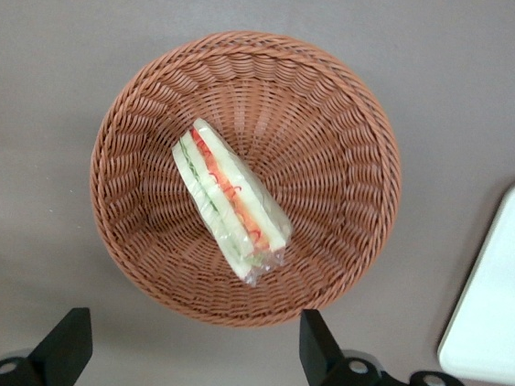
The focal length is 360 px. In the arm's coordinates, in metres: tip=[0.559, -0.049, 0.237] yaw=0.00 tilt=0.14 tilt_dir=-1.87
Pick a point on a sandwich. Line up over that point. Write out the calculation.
Sandwich: pixel (230, 198)
Where the gripper would land: (216, 213)
Offset right in the picture: about 0.012 m
Offset up in the picture: about 0.013 m
Picture right, in the arm's axes = (cos(yaw), sin(yaw)) = (cos(0.00), sin(0.00)) = (1.000, 0.000)
Picture up, in the arm's axes = (-sin(yaw), cos(yaw)) = (0.000, 1.000)
Move = offset right * picture right + offset up * picture up = 0.012 * (1.000, 0.000) + 0.013 * (0.000, 1.000) = (0.012, 0.013) m
New position = tip + move = (0.559, -0.049) + (0.012, 0.013) = (0.571, -0.036) m
Distance to move = sqrt(0.012^2 + 0.013^2) = 0.018 m
Lined up before moving (within 0.02 m)? 0.018 < 0.02, so yes
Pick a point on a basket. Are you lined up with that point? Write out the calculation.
Basket: pixel (332, 159)
Where the gripper would land: (216, 213)
Offset right in the picture: about 0.115 m
Offset up in the picture: about 0.030 m
Picture right, in the arm's axes = (cos(yaw), sin(yaw)) = (cos(0.00), sin(0.00)) = (1.000, 0.000)
Picture up, in the arm's axes = (-sin(yaw), cos(yaw)) = (0.000, 1.000)
Move = offset right * picture right + offset up * picture up = 0.115 * (1.000, 0.000) + 0.030 * (0.000, 1.000) = (0.115, 0.030) m
New position = tip + move = (0.559, -0.049) + (0.115, 0.030) = (0.674, -0.019) m
Distance to move = sqrt(0.115^2 + 0.030^2) = 0.119 m
Lined up (within 0.02 m)? 0.119 >= 0.02, so no
